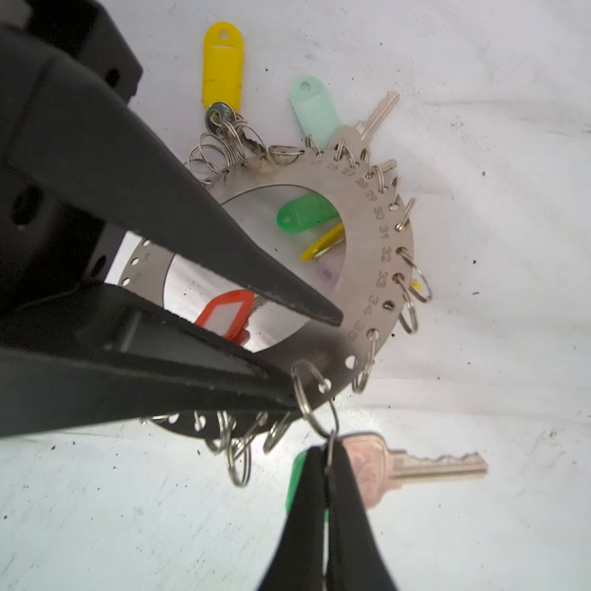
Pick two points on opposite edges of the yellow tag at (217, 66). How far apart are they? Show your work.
Real size ~ 2.2 cm
Edge pixels: (203, 66), (242, 67)
Size in the image = sqrt((242 - 203)**2 + (67 - 66)**2) = 39 px
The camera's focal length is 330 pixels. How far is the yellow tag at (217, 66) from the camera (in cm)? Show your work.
Depth = focal length * real size / size in the image = 330 * 2.2 / 39 = 18.6 cm
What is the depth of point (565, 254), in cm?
20.9
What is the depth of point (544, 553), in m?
0.22
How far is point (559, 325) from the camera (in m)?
0.21
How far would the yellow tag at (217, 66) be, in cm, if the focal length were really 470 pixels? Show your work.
Depth = focal length * real size / size in the image = 470 * 2.2 / 39 = 26.5 cm
